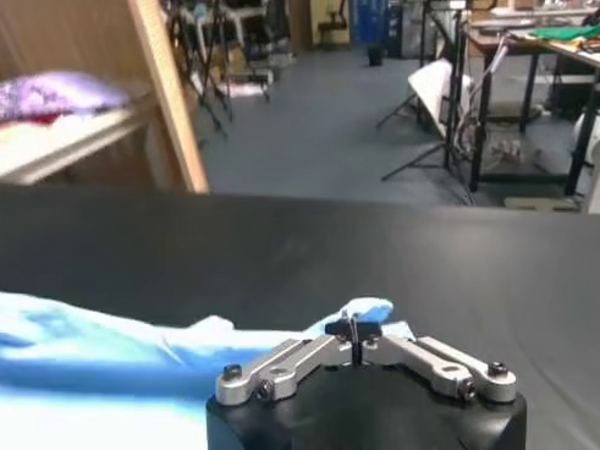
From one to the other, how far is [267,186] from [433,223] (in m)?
2.082

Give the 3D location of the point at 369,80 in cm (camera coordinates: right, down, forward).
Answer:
(82.4, -169.7, 471.0)

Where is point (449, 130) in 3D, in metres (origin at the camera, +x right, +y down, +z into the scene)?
(0.772, -0.489, 2.038)

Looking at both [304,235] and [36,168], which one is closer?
[304,235]

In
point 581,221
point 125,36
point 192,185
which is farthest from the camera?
point 125,36

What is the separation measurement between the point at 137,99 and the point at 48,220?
2.084 feet

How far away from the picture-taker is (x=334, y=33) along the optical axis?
21.396 ft

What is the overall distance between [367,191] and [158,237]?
1887 mm

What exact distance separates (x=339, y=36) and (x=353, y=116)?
3674mm

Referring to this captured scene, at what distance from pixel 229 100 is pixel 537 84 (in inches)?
114.20

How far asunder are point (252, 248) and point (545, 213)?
12.80 inches

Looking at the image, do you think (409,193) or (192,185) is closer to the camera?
(192,185)

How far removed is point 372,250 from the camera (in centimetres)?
40.5

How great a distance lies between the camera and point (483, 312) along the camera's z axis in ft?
1.030

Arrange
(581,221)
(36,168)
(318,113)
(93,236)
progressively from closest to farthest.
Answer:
(581,221) → (93,236) → (36,168) → (318,113)

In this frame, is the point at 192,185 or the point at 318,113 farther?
the point at 318,113

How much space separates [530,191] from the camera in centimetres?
205.9

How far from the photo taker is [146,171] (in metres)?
1.264

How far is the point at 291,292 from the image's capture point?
36.2cm

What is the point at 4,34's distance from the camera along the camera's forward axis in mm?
1342

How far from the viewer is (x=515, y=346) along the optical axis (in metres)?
0.282

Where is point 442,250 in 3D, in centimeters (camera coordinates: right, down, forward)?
(14.2, 2.5, 39.2)

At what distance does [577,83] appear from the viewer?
3.004 metres
